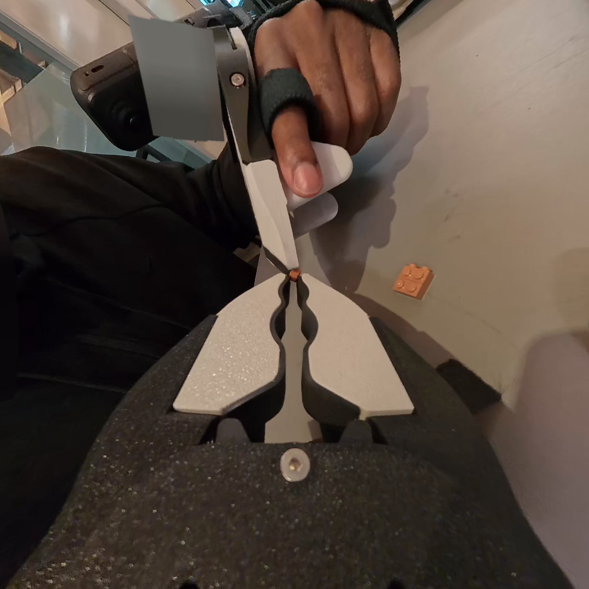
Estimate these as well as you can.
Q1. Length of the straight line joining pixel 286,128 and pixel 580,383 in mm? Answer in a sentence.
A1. Pixel 580,383 lies at a distance from pixel 286,128 of about 152 mm.

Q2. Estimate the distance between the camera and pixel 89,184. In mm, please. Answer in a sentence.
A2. Along the camera's viewing axis, pixel 89,184 is 277 mm out.

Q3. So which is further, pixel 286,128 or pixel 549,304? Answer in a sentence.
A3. Given pixel 286,128 and pixel 549,304, the farther one from the lens is pixel 286,128.

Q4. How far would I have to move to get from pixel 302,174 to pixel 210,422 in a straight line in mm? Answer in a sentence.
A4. The distance separating pixel 302,174 and pixel 210,422 is roughly 110 mm.

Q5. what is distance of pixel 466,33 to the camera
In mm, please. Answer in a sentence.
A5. The picture puts pixel 466,33 at a depth of 185 mm.

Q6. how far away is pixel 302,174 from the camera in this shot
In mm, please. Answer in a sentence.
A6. The camera depth at pixel 302,174 is 119 mm.

